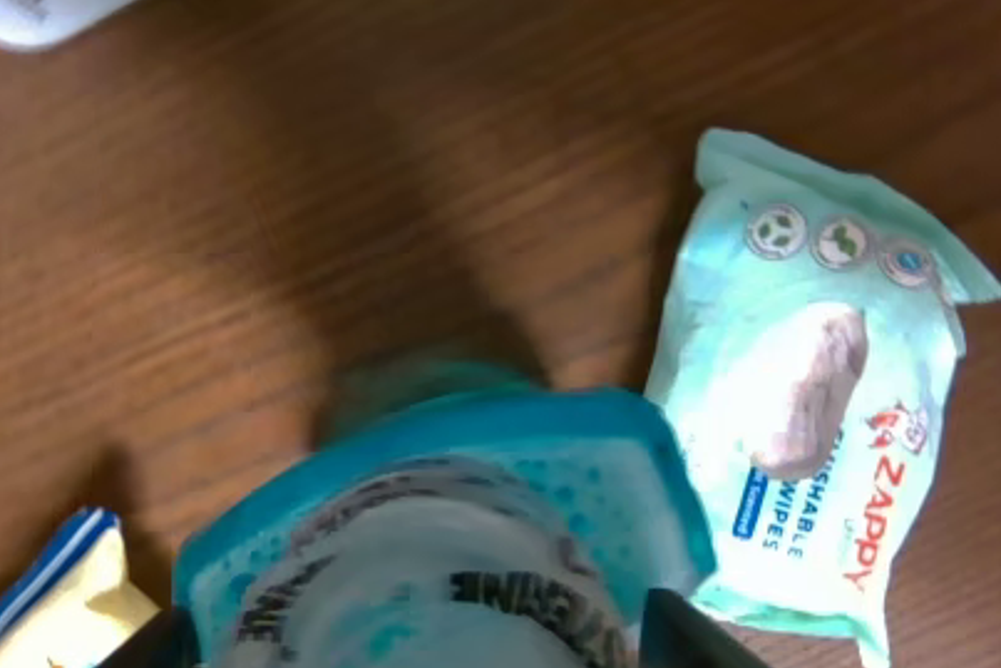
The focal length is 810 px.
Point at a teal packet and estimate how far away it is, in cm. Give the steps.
Position in the image: (825, 274)
Edge pixels: (655, 356), (940, 443)
Apparent size = sqrt((940 - 655)^2 + (443 - 356)^2) = 298 px
Actual size: about 7.0 cm
Distance from the camera = focal length * actual size / apparent size = 810 * 7.0 / 298 = 19.0 cm
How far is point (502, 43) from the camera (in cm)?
23.4
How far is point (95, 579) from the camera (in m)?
0.208
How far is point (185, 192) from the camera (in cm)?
23.9
